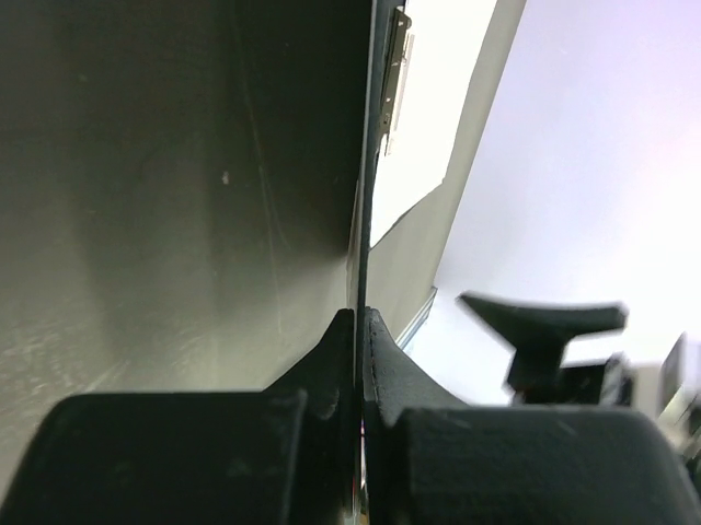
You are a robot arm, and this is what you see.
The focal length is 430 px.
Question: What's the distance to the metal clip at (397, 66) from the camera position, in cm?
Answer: Around 28.9 cm.

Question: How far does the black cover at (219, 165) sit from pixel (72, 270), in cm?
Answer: Looks like 7.4 cm.

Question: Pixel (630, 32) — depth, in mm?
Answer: Close to 579 mm.

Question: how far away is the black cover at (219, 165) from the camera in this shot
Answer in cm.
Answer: It's about 19.3 cm away.

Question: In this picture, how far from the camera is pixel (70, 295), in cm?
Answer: Maybe 15.2 cm.

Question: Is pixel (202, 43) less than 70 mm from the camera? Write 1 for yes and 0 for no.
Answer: 0

